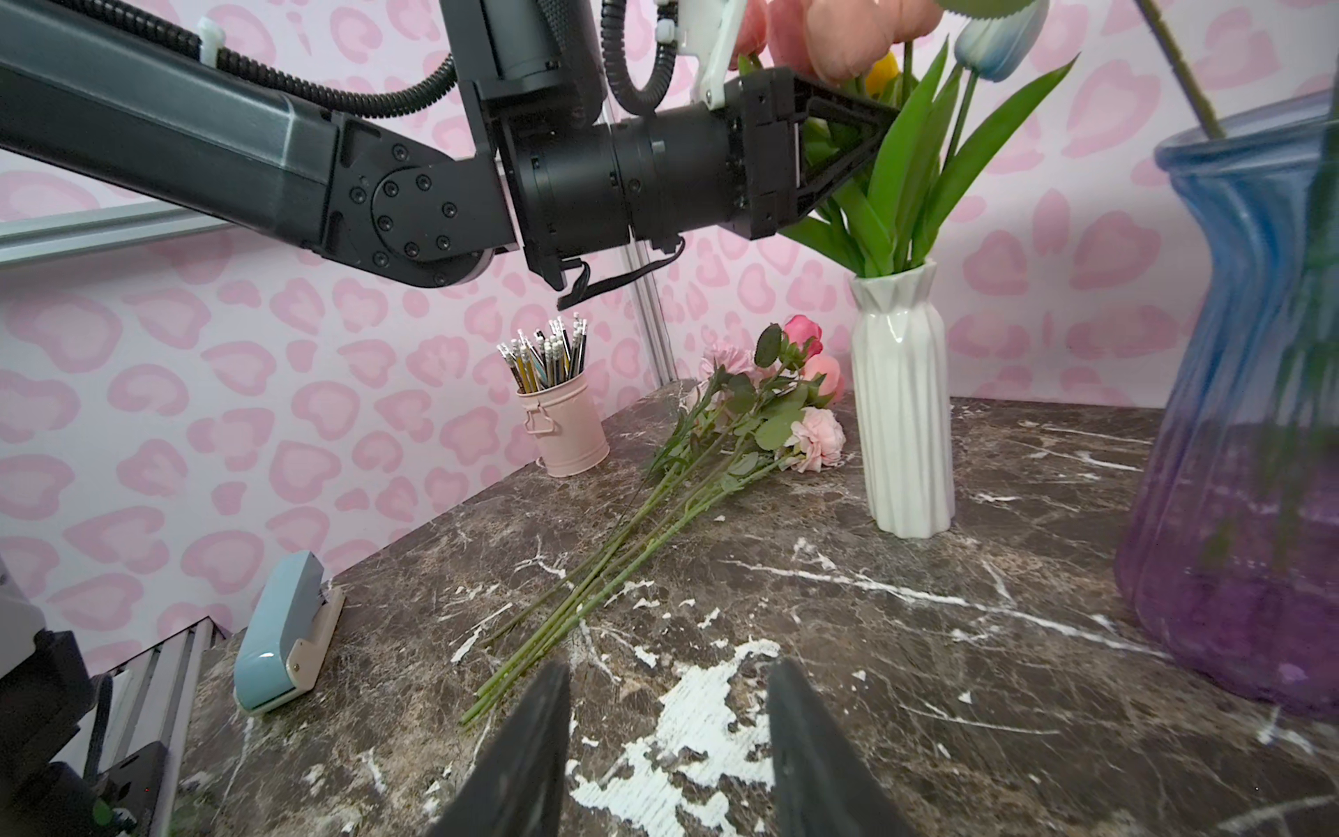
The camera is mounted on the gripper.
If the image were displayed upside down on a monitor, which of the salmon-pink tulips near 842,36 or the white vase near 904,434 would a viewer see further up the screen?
The white vase

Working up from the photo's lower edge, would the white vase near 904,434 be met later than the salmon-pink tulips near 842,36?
No

